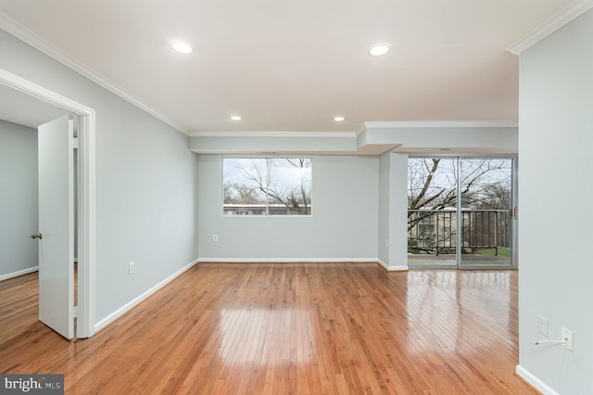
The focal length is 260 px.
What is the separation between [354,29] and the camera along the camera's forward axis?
167 centimetres

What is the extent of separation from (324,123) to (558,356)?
3351mm

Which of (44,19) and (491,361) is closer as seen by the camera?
(44,19)

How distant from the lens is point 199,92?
2.74 m

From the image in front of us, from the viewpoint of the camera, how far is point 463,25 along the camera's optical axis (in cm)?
165

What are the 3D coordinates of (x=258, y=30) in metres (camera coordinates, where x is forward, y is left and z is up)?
(1.69, 0.25, 1.10)

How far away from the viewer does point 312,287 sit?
3584 millimetres

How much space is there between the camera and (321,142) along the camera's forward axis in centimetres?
451

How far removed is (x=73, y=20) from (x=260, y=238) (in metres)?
3.92

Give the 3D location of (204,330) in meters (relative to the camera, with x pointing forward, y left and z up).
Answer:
(2.43, 0.87, -1.26)

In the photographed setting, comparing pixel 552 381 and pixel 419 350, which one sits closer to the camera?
pixel 552 381

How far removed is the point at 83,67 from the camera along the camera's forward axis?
2188mm

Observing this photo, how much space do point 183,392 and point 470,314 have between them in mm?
2855

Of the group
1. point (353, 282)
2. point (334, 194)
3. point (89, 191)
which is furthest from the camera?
point (334, 194)

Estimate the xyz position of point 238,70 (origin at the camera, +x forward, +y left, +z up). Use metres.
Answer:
(2.23, 0.50, 1.11)

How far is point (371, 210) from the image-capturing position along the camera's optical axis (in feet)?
16.3

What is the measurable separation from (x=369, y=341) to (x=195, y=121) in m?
3.60

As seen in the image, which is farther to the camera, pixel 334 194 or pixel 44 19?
pixel 334 194

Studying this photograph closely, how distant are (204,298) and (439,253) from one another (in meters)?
4.22

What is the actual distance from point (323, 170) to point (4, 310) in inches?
183

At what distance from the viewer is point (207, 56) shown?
6.58 ft

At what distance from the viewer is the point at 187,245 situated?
4.50 m

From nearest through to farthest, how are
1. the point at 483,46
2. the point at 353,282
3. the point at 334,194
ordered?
the point at 483,46, the point at 353,282, the point at 334,194
